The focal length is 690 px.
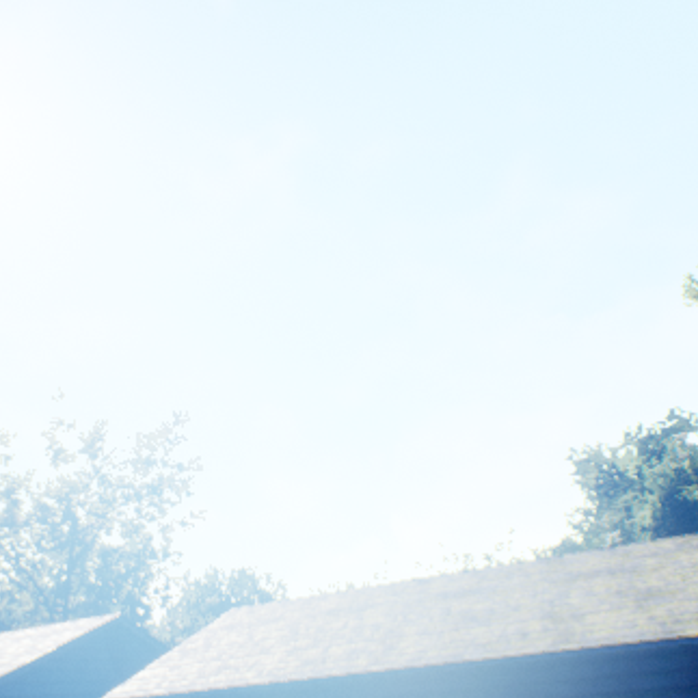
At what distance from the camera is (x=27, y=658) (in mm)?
13904

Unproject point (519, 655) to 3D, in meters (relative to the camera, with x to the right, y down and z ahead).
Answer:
(2.55, 4.82, 10.92)

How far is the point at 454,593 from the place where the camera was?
15.6 m

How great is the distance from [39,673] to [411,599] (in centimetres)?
888

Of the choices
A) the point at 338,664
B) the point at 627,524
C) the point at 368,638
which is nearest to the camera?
the point at 338,664

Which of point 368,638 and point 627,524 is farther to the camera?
point 627,524

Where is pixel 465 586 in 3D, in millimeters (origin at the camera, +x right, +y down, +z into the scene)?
(2539, 5524, 16057)

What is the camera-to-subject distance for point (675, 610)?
11.6 m

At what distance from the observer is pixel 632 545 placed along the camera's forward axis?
1688 cm

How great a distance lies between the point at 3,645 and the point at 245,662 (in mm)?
7727

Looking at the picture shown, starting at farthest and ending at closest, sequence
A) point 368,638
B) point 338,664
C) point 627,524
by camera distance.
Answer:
1. point 627,524
2. point 368,638
3. point 338,664

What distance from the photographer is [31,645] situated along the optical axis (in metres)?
15.4

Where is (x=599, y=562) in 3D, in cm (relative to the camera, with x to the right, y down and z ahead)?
(524, 475, 1581)

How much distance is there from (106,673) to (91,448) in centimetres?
2242

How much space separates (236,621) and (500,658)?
8495 millimetres

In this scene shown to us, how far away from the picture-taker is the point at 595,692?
11.6 m

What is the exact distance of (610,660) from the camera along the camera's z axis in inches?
461

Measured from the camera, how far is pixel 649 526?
235ft

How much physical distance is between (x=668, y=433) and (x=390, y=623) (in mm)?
71034

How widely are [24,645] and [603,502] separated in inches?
2898

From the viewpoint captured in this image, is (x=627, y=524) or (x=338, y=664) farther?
(x=627, y=524)

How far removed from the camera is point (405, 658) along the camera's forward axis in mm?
11668

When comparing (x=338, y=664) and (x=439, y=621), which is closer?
(x=338, y=664)
